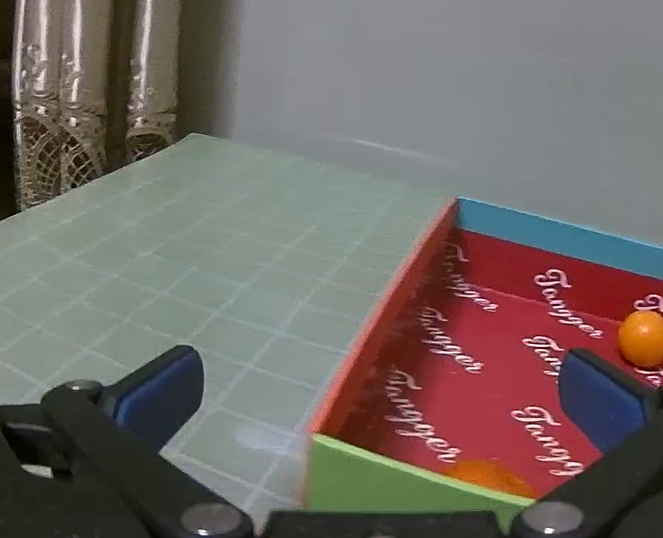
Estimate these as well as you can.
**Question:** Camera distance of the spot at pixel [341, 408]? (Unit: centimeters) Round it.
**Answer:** 19 centimeters

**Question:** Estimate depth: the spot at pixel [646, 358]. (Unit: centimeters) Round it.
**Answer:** 30 centimeters

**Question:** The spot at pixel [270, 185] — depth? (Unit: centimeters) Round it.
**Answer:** 51 centimeters

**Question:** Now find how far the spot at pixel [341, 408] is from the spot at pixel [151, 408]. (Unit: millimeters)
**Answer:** 84 millimeters

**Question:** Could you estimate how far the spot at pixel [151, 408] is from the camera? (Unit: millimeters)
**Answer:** 114 millimeters

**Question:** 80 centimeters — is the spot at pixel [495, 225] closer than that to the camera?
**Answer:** Yes

